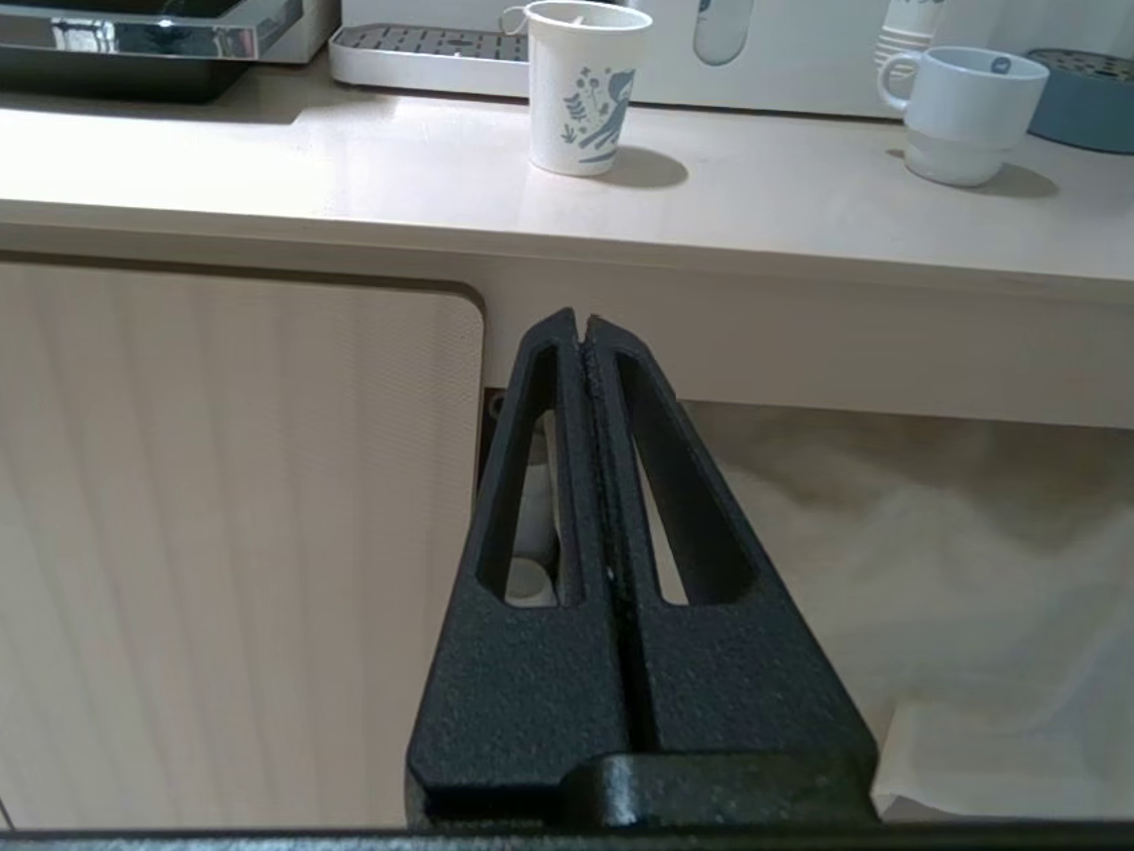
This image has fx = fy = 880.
Can you tell me which is farther away, the cup near (970, 104) or the white cloth bag near (1054, 575)?
white cloth bag
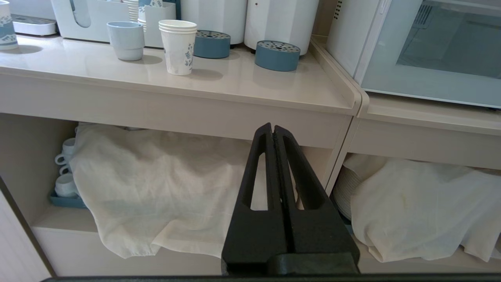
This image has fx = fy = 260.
Can you tell me which is farther away, the white cloth bag near (159, 177) or the cup near (126, 31)?
white cloth bag
